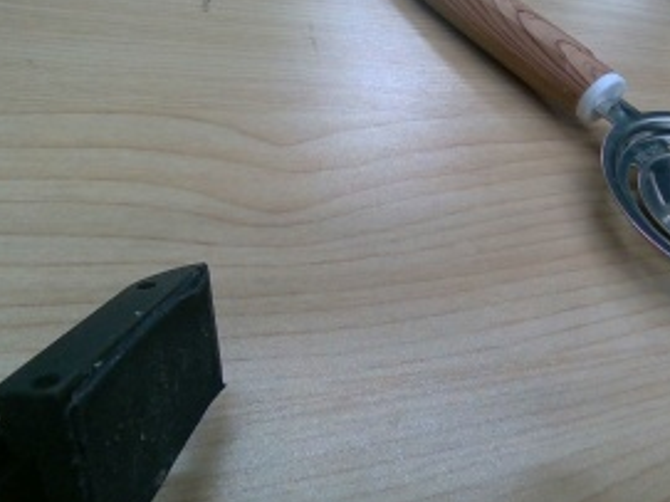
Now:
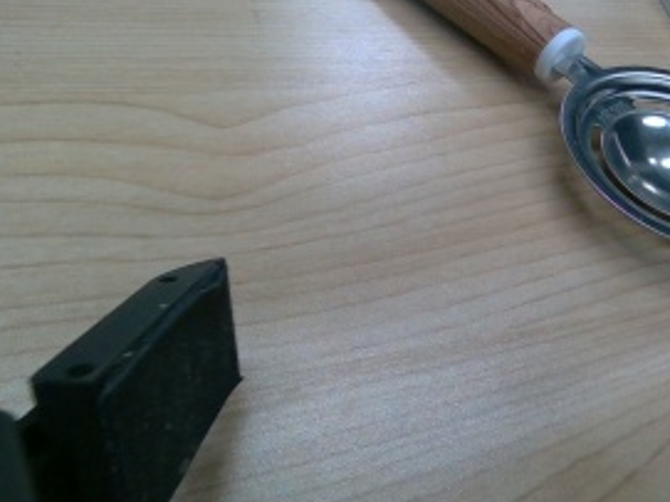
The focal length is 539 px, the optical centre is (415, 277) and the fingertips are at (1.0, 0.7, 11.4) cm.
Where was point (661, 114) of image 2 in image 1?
out of view
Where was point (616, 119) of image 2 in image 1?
[653, 161]
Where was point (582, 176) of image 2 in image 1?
[620, 212]
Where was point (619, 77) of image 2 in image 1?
[656, 122]
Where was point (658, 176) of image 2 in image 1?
out of view
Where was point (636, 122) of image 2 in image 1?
out of view
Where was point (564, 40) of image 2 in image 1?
[606, 84]
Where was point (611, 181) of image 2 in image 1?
[648, 219]
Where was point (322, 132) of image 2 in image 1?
[374, 156]
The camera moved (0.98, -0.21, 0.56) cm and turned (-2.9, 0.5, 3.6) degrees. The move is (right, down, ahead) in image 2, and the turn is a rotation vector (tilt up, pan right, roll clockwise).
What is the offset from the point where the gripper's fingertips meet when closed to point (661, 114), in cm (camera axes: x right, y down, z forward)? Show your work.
Match in image 1: out of view, so can't triangulate
Estimated depth ~ 15.8 cm
Right of the camera = (x - centre x) * depth / focal length = (661 - 415) * 15.8 / 539 = 7.2 cm
Down from the camera = (y - centre y) * depth / focal length = (114 - 277) * 15.8 / 539 = -4.8 cm
From the fingertips = (right, down, depth) - fingertips = (7.2, -4.8, 15.8) - (1.0, 0.7, 11.4) = (6.2, -5.5, 4.4) cm
Is that point where the fingertips would close? no
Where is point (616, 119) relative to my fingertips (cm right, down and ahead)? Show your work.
Match in image 1: (653, 161)
Lens distortion: small
With the camera's turn undone = (653, 161) rotated by (2.9, -0.5, -3.6) degrees = (642, 118)
Shift in x = 642 - 616 = 26 px
Pixels from centre = 642 - 415 = 227 px
Depth = (focal length * move right - pixels from centre * move ahead) / shift = (539 * 0.98 - 227 * 0.56) / 26 = (528.22 - 127.12) / 26 = 401.1 / 26 = 15.4 cm
Right of the camera = (x - centre x) * depth / focal length = (616 - 415) * 15.4 / 539 = 5.7 cm
Down from the camera = (y - centre y) * depth / focal length = (119 - 277) * 15.4 / 539 = -4.5 cm
From the fingertips = (right, down, depth) - fingertips = (5.7, -4.5, 15.4) - (1.0, 0.7, 11.4) = (4.7, -5.2, 4.0) cm
Is that point where the fingertips would close? no
